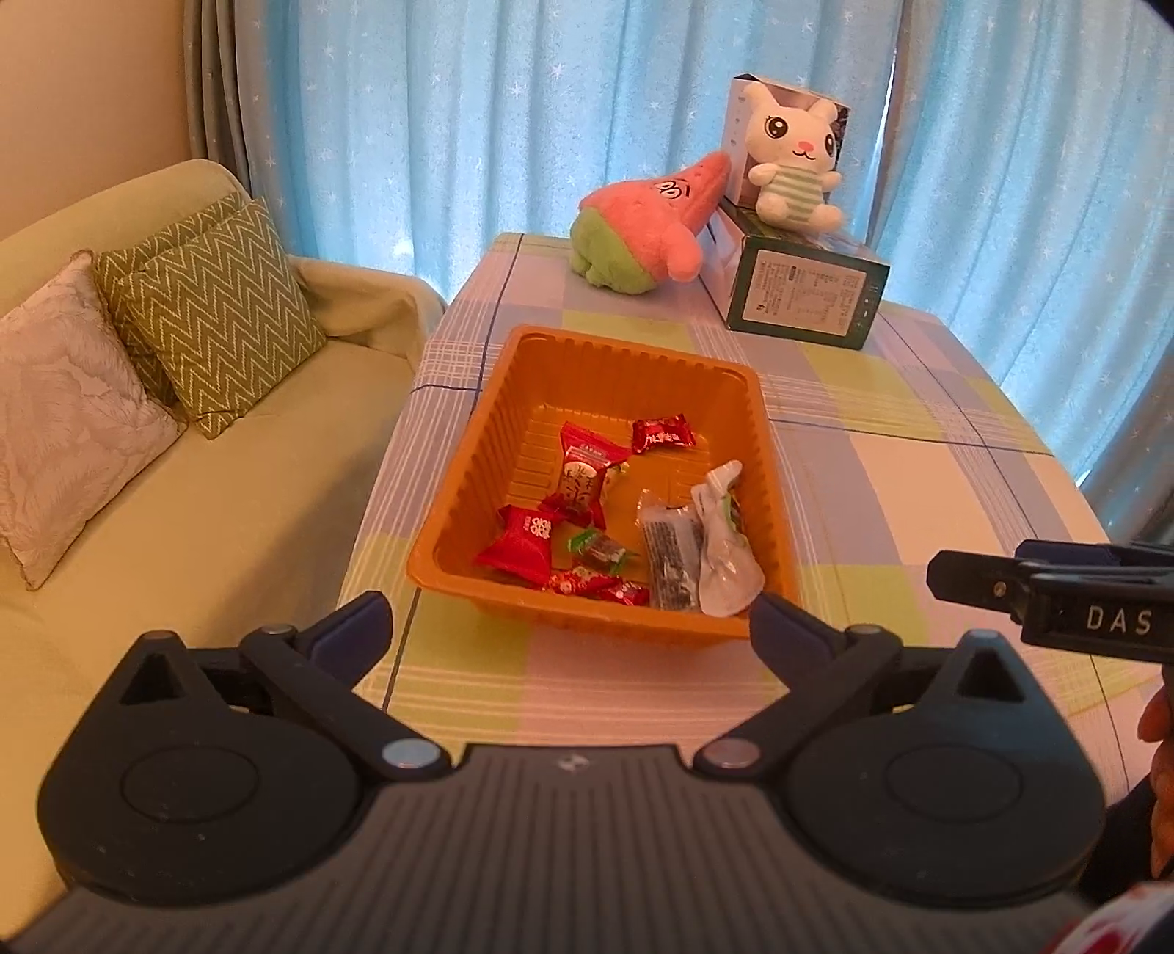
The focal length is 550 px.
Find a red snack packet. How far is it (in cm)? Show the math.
Location: (519, 551)
Edges: (510, 572), (535, 511)
Span in pixels = sqrt((535 - 510)**2 + (572 - 511)**2) = 66 px
Physical span ~ 4.3 cm
Depth = focal length * physical span / span in pixels = 550 * 4.3 / 66 = 35.8 cm
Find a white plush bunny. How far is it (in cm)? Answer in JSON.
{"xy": [792, 144], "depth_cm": 52.3}
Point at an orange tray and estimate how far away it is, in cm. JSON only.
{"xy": [548, 379], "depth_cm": 47.6}
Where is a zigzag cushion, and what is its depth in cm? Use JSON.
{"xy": [226, 319], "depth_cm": 87.2}
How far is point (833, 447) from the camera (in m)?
0.496
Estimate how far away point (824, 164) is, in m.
0.537
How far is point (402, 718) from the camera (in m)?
0.273
